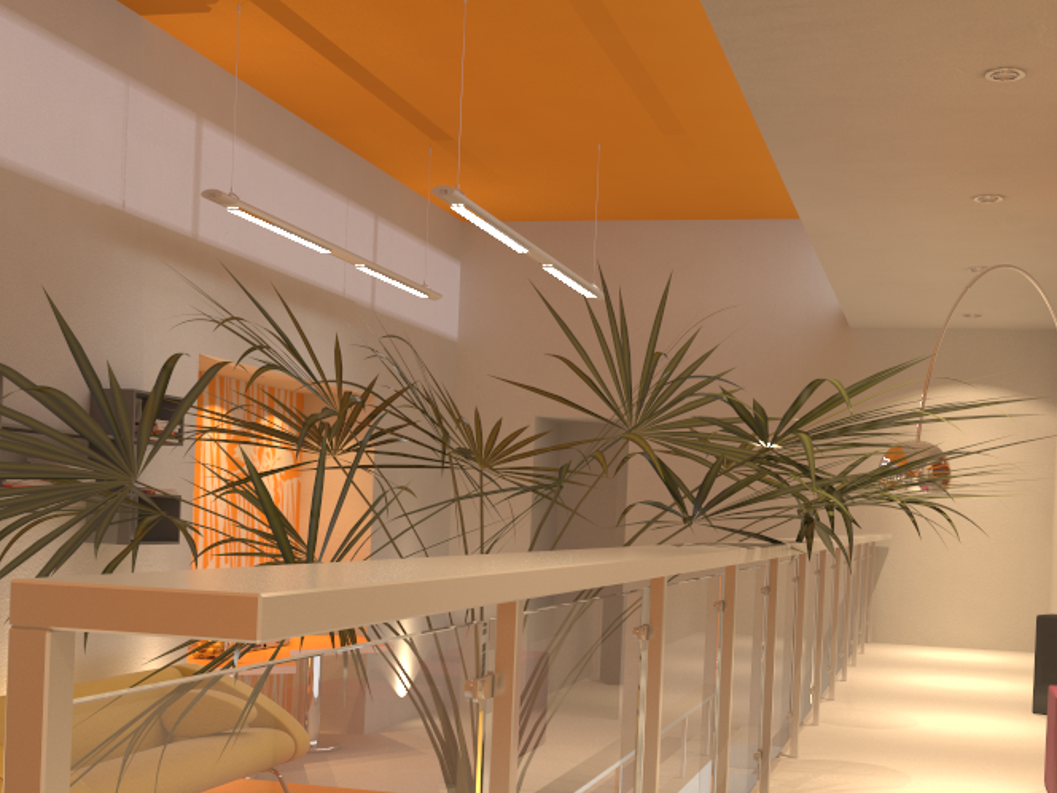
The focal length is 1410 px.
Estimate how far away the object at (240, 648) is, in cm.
941.1
